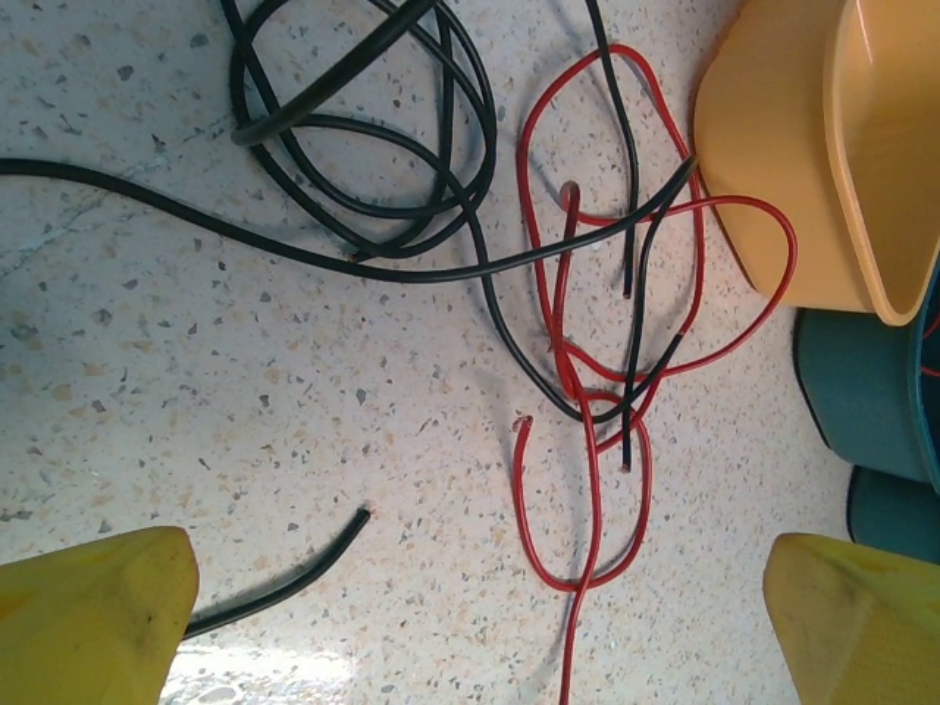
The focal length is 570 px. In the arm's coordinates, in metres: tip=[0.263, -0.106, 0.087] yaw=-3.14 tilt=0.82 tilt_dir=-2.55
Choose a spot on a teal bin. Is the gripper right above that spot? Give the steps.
Teal bin: pixel (873, 400)
Where the gripper would land: (286, 468)
Offset right in the picture ≈ 0.314 m
Offset up in the picture ≈ -0.006 m (as if seen from straight overhead; perspective puts the point's pixel above the landing spot)
Picture right, in the arm's axes = (cos(yaw), sin(yaw)) = (cos(-3.14), sin(-3.14)) = (-1.000, -0.002)
Picture up, in the arm's axes = (-sin(yaw), cos(yaw)) = (0.002, -1.000)
Move = offset right · picture right + offset up · picture up = 0.314 · (-1.000, -0.002) + (-0.006) · (0.002, -1.000) = (-0.314, 0.005) m
Goal = tip + move = (0.263, -0.106) + (-0.314, 0.005) = (-0.051, -0.101) m
Length of the move = √((-0.314)² + 0.005²) = 0.314 m
Lined up (within 0.02 m)? 0.314 ≥ 0.02, so no
